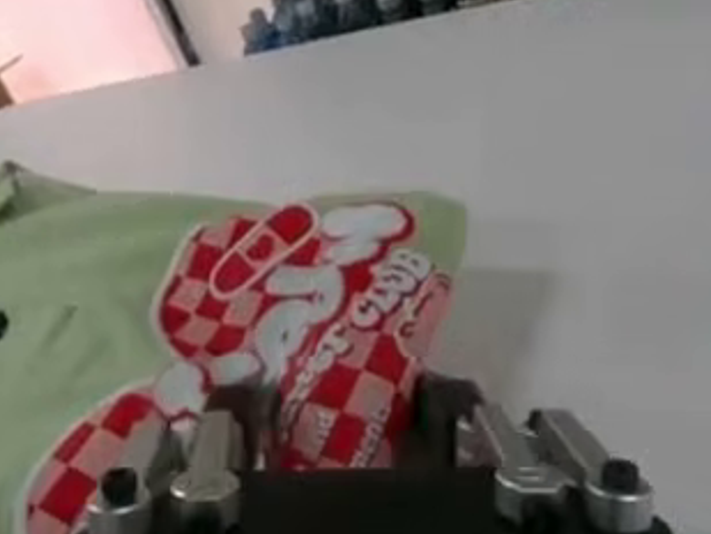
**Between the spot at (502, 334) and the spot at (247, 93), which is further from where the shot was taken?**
spot at (247, 93)

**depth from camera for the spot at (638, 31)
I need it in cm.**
37.5

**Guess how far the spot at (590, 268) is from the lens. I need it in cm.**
26.0

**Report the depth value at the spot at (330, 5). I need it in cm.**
132.7

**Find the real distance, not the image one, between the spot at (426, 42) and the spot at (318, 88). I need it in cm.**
7.0

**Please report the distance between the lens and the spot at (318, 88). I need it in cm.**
45.8

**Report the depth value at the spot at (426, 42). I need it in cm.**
45.4

